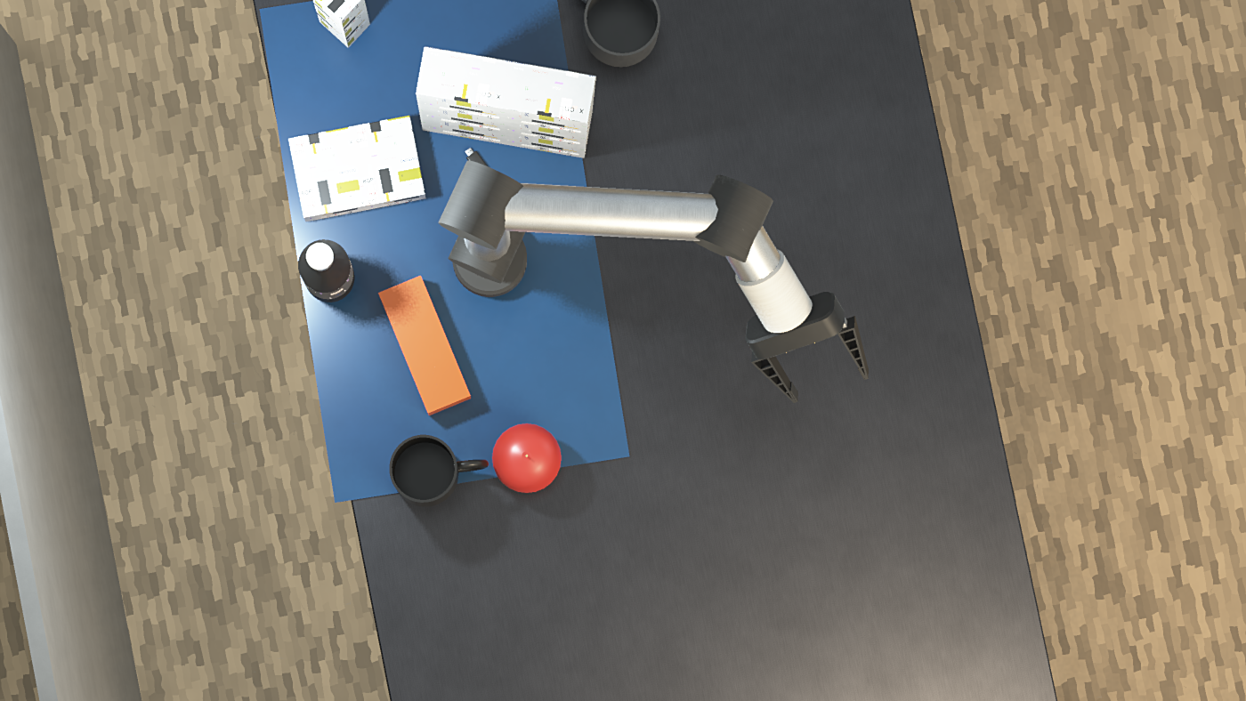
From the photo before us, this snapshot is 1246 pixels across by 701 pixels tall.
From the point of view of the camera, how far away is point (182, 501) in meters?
5.488

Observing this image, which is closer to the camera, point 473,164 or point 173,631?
point 473,164

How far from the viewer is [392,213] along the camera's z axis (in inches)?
189.62

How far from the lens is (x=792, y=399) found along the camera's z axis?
4499 mm

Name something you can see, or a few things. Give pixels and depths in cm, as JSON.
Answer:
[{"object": "block", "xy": [424, 345], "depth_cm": 476.1}, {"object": "box", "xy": [357, 168], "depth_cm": 477.6}]

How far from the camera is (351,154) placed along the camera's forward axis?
4777 mm

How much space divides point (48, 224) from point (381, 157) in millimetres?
864

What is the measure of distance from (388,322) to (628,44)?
443 millimetres

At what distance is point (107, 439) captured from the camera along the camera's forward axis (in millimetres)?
5493

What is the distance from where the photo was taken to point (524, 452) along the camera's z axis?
185.81 inches

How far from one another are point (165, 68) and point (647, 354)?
1059 millimetres

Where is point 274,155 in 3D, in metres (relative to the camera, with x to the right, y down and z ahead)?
(-0.480, -0.269, 5.533)

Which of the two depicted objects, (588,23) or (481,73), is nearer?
(481,73)

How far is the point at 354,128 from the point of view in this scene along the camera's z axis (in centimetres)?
478.0

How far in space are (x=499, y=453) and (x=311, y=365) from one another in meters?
0.833

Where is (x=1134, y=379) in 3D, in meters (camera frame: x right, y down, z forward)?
(0.704, 0.040, 5.534)

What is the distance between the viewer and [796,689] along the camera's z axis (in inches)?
188.20
